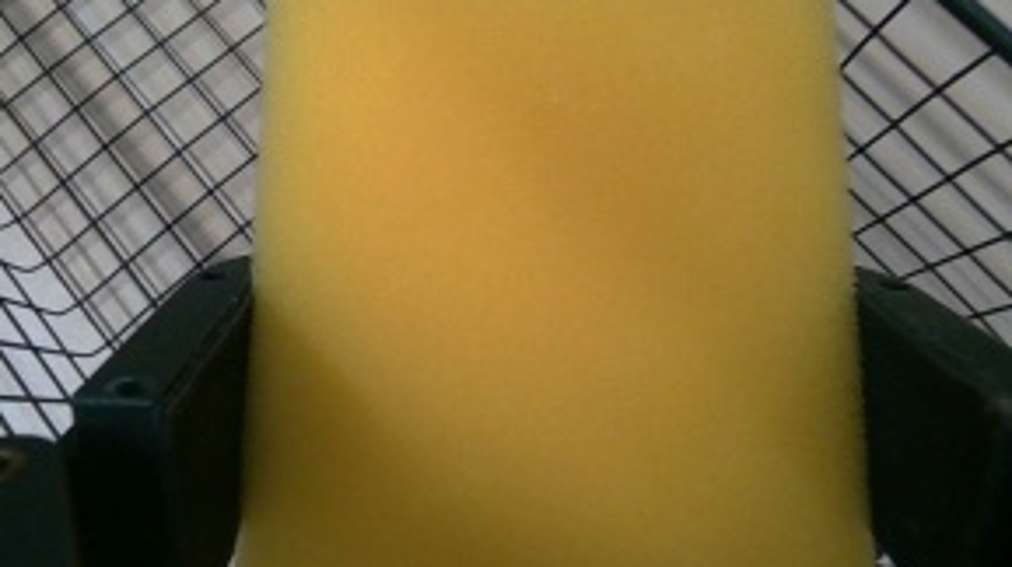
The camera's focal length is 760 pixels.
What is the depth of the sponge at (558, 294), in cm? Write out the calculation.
Real span: about 6.2 cm
Edges: (257, 294), (849, 294)
Apparent span = 849 - 257 = 592 px
Depth = focal length * real span / apparent span = 760 * 6.2 / 592 = 8.0 cm
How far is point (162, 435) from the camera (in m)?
0.06
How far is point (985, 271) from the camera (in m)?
0.16
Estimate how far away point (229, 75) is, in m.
0.19
